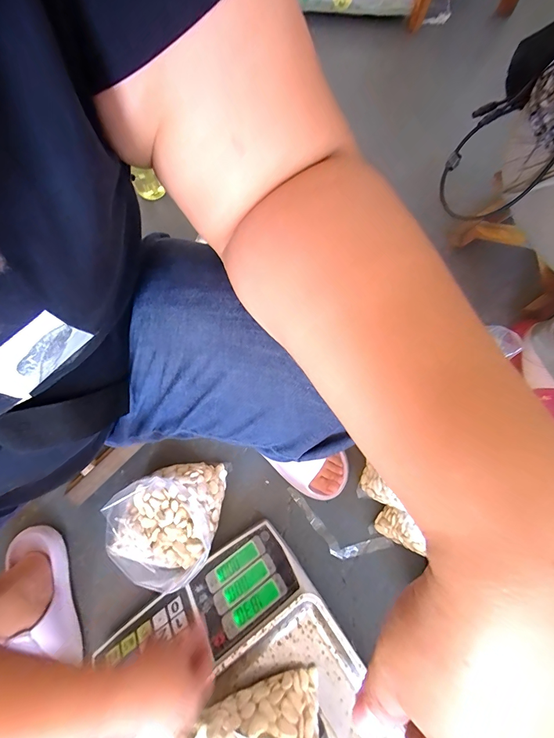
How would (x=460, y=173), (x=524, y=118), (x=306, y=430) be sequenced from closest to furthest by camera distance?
(x=306, y=430) → (x=524, y=118) → (x=460, y=173)

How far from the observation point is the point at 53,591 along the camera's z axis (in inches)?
20.34

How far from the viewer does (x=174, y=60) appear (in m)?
0.14

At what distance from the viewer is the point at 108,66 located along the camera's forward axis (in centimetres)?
13.3

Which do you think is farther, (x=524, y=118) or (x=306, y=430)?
(x=524, y=118)

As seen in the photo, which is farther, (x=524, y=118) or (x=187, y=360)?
(x=524, y=118)

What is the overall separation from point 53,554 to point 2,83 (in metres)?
0.64

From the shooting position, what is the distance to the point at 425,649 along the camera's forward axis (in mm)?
100

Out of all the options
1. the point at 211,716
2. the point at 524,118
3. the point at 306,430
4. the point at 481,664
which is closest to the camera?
the point at 481,664

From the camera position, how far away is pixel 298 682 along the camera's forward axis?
1.331ft

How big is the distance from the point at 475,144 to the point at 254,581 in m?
0.81

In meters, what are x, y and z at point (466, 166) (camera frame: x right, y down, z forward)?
(0.370, -0.398, 0.665)

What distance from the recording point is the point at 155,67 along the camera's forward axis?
0.14m

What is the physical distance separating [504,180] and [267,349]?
57.9 cm

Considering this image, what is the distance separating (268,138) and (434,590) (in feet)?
0.63

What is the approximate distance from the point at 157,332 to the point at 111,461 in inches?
16.33

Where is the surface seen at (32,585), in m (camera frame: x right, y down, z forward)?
(-0.356, 0.315, 0.495)

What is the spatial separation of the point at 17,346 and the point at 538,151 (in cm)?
65.1

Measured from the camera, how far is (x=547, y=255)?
50.0cm

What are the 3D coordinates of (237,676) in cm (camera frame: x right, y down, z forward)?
(-4.9, 38.0, 41.9)

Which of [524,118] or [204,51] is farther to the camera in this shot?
[524,118]

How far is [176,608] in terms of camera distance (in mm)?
505

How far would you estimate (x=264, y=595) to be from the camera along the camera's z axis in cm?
48.4
